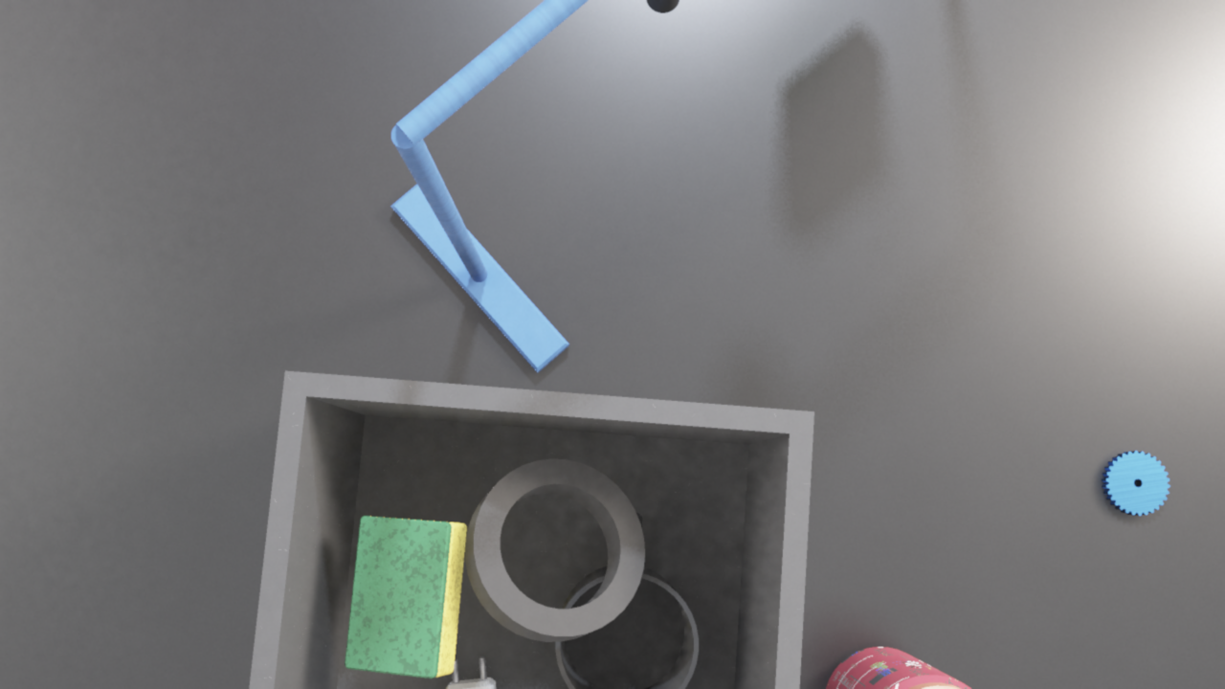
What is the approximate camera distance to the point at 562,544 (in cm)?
79.4

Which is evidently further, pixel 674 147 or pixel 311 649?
pixel 674 147

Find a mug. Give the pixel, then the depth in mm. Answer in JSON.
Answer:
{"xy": [633, 639], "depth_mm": 783}

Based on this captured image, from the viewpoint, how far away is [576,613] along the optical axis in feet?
2.201

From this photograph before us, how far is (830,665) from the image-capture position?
79.0 centimetres

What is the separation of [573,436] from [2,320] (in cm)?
41.7

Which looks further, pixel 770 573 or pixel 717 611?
pixel 717 611

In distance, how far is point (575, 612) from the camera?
2.202 feet

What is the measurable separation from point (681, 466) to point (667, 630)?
11.3 cm

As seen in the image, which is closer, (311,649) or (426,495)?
(311,649)

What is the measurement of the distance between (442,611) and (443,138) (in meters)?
0.354

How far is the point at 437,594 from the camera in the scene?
2.159 feet

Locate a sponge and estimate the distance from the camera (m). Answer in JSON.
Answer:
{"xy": [406, 596], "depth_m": 0.663}

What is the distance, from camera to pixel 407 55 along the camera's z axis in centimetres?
84.0

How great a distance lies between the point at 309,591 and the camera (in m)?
0.681

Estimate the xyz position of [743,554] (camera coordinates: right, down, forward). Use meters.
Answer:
(0.091, 0.147, 0.792)

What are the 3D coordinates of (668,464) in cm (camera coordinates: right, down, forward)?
(4.0, 8.5, 80.3)

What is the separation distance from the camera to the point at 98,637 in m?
0.784

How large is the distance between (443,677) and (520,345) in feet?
0.771
